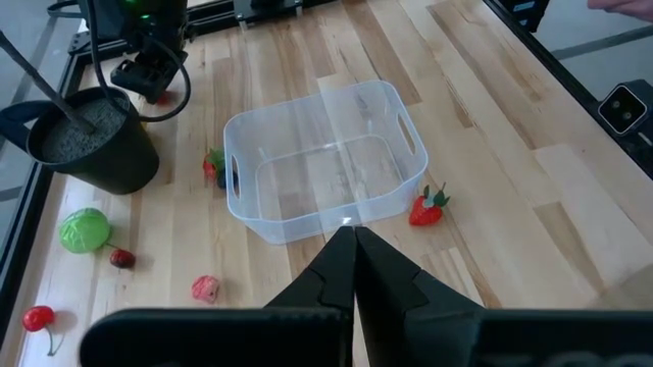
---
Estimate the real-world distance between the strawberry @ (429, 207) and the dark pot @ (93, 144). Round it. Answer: 38cm
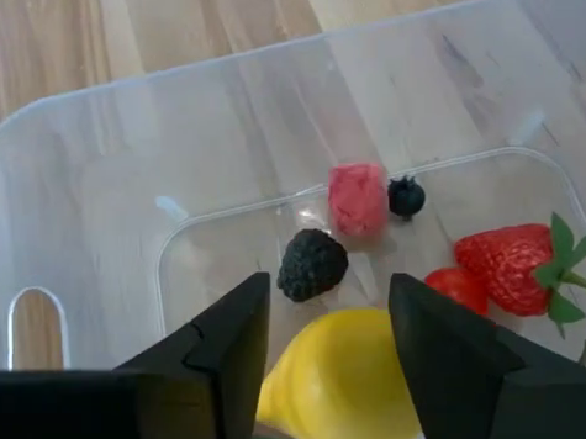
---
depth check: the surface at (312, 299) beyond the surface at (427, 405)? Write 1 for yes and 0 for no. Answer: 1
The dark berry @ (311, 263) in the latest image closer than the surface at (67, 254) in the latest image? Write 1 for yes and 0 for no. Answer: 1
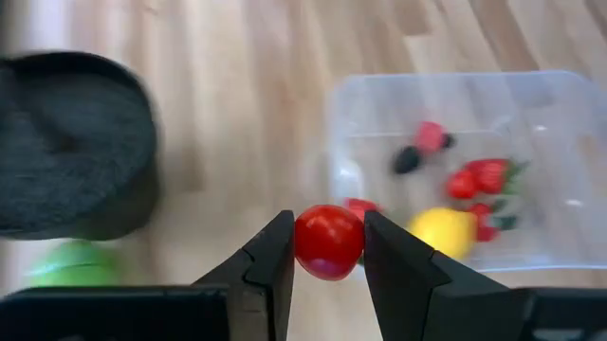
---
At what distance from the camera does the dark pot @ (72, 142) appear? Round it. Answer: 18cm
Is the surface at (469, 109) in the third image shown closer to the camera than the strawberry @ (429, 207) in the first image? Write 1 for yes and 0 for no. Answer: 1
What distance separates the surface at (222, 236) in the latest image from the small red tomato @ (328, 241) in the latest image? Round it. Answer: 17cm
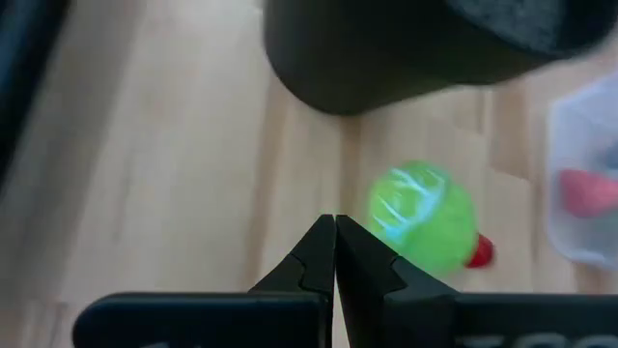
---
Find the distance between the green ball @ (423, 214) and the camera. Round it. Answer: 15cm
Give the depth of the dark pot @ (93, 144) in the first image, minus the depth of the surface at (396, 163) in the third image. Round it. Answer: 11cm
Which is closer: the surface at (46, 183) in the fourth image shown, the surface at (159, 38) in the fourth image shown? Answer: the surface at (46, 183) in the fourth image shown
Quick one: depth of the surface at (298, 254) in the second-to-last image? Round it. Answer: 10cm
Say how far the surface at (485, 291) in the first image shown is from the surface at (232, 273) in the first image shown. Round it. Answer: 26cm
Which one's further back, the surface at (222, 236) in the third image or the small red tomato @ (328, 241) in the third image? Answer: the surface at (222, 236) in the third image
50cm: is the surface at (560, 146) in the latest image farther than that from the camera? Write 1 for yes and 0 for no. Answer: 0
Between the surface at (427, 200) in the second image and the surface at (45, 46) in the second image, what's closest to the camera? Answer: the surface at (427, 200) in the second image
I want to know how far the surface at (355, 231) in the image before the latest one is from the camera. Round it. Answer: 10cm
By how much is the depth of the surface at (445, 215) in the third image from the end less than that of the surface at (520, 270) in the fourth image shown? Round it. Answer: 4cm
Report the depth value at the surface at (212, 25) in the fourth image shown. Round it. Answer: 14cm
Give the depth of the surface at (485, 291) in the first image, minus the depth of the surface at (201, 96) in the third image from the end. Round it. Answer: 13cm
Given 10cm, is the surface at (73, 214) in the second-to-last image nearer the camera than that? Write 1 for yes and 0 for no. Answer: 0
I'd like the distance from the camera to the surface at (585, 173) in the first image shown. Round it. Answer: 36cm
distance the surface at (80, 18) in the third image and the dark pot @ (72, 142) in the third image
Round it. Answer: 20cm
